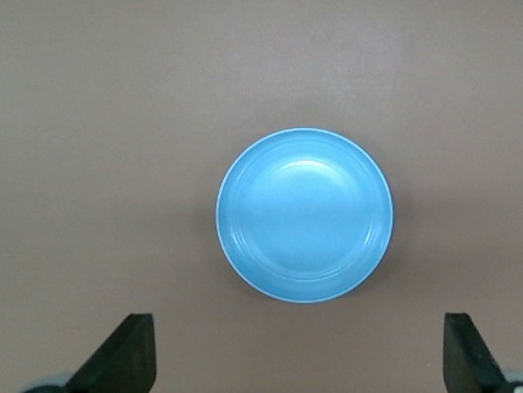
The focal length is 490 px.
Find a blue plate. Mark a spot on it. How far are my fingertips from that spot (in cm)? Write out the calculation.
Where the fingertips would meet: at (301, 324), depth ≈ 16.4 cm
Blue plate: at (304, 209), depth ≈ 57.1 cm
Ahead = object depth - fingertip depth = 57.1 - 16.4 = 40.7 cm
Right of the fingertips ≈ -2.1 cm
Down from the fingertips ≈ 2.0 cm
Distance = sqrt(ahead^2 + right^2 + down^2) = sqrt(40.7^2 + (-2.1)^2 + 2.0^2) = 40.8 cm
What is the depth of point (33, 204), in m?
0.573
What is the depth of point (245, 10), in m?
0.570
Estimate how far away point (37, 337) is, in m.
0.578
